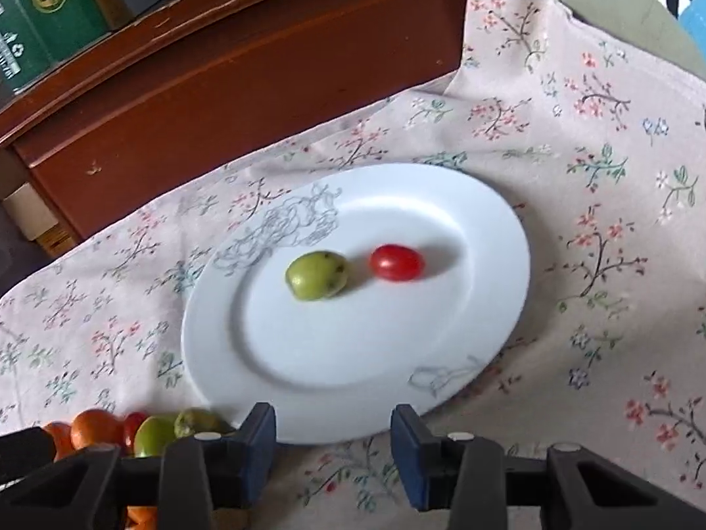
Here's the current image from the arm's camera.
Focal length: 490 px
**Question:** Planning a pinch grasp: is the green fruit seen at (319, 275) narrower than the 1.7 centimeters finger gap? Yes or no?
**Answer:** No.

**Question:** what depth is the green fruit seen at (319, 275) at
I need it in centimetres.
**Answer:** 26.9

**Question:** What is the direct line distance between the red cherry tomato seen at (396, 263) and the white plate seen at (334, 363), in centimetres?
**Answer:** 6.2

